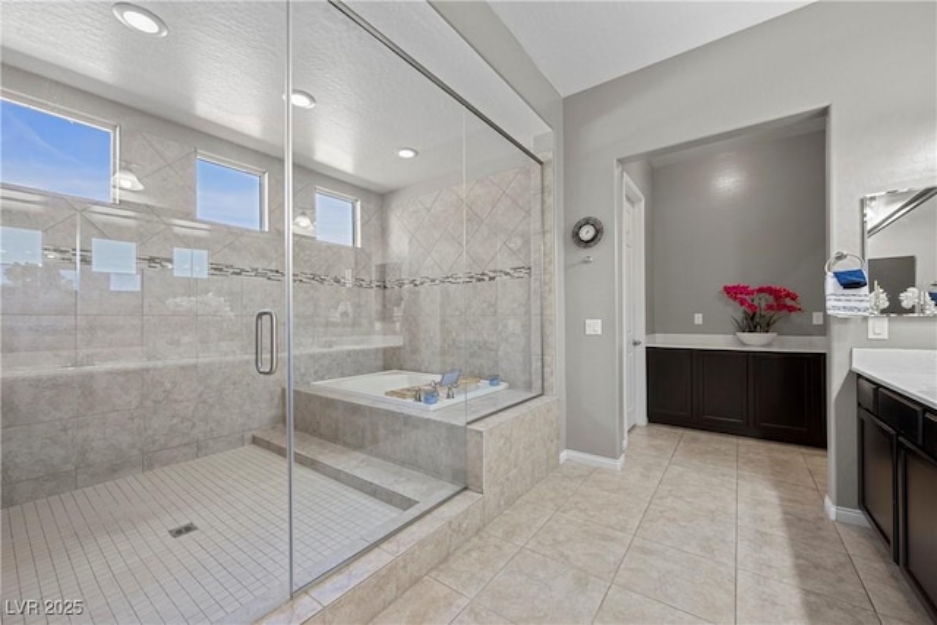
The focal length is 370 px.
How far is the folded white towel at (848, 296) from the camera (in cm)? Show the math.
Opposite edges: (848, 269), (848, 316)
Physical size ≈ 25.6 cm
Size in pixels = 316 - 269 = 47 px
Distance from the camera = focal length × physical size / size in pixels = 370 × 25.6 / 47 = 201.5 cm
